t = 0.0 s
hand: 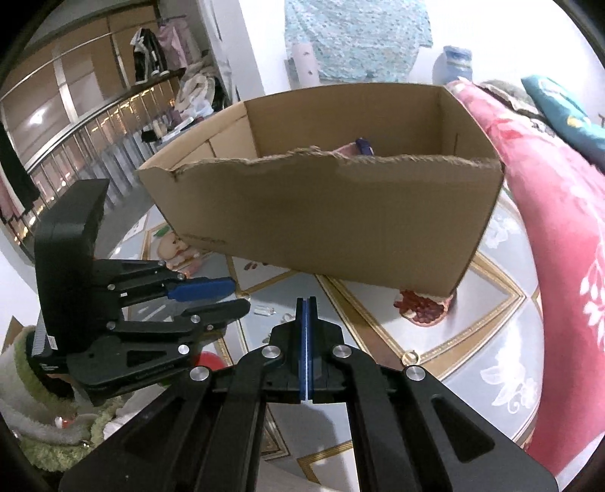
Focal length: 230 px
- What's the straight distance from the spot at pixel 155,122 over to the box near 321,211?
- 2822mm
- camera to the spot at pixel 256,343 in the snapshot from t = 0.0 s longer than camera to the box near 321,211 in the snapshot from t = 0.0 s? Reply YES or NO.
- YES
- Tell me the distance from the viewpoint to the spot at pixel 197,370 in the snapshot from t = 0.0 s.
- 63mm
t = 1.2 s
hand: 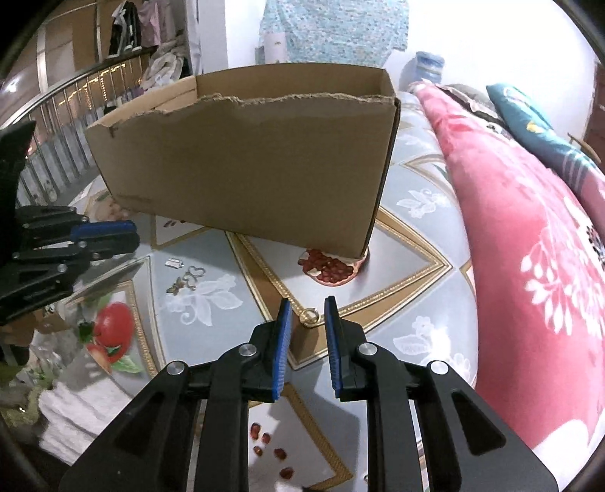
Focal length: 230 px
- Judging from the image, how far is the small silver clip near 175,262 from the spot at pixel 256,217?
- 77mm
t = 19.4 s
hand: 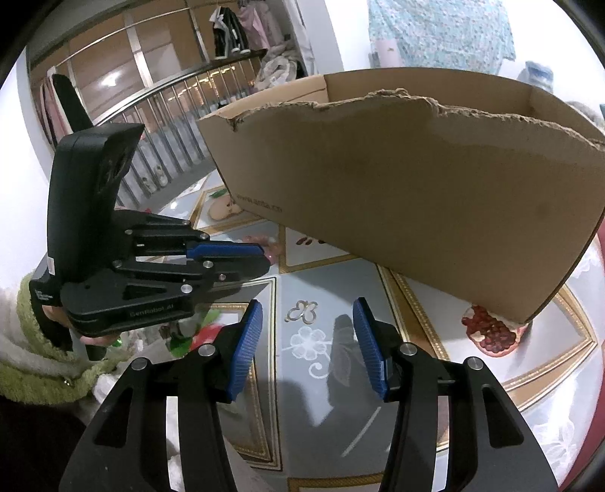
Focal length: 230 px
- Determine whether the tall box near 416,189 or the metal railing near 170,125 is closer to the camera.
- the tall box
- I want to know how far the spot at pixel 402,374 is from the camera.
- 65mm
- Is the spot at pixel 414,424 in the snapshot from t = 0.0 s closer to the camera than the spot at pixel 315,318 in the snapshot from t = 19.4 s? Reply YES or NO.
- YES
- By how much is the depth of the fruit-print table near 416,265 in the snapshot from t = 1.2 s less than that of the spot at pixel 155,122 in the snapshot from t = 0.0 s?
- 1723mm
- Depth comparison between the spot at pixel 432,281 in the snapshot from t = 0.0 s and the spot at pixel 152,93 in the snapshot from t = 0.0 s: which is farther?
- the spot at pixel 152,93 in the snapshot from t = 0.0 s
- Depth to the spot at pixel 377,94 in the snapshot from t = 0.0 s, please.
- 236mm
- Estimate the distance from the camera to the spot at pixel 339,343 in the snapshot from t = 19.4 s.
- 123mm
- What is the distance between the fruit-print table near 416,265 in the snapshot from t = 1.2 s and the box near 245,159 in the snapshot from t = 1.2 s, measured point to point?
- 135mm
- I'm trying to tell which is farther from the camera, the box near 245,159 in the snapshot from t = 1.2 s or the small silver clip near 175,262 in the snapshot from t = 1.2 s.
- the small silver clip
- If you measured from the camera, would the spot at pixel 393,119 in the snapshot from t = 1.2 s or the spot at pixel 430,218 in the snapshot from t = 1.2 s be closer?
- the spot at pixel 393,119 in the snapshot from t = 1.2 s
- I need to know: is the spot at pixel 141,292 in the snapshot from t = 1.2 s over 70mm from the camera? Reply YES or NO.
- YES
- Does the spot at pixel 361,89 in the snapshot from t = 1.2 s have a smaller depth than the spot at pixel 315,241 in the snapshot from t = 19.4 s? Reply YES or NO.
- NO
